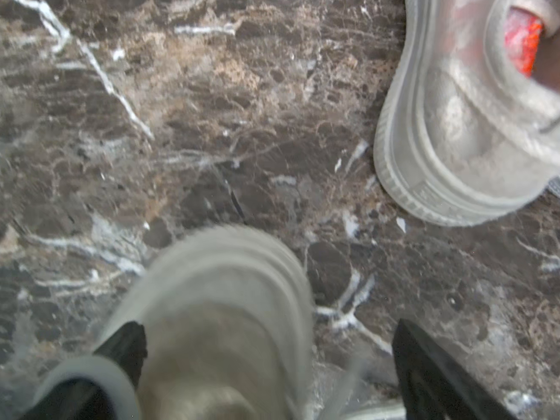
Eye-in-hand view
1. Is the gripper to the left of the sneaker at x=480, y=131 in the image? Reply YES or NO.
YES
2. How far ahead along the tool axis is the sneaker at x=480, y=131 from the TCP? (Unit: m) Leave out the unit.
0.050
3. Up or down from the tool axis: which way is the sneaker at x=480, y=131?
up
